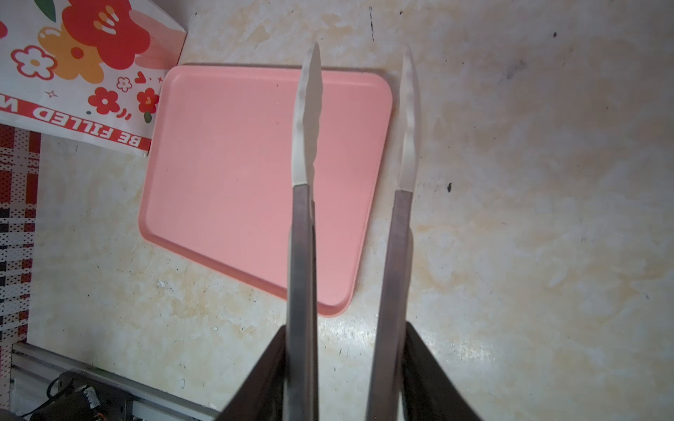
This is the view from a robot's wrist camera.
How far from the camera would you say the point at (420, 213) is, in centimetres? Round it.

26 centimetres

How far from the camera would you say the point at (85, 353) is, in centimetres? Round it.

44 centimetres

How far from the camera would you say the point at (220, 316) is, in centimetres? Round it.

34 centimetres

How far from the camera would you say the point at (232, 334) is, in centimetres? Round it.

33 centimetres

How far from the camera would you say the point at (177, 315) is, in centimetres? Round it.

37 centimetres

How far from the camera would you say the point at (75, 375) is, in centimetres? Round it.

42 centimetres

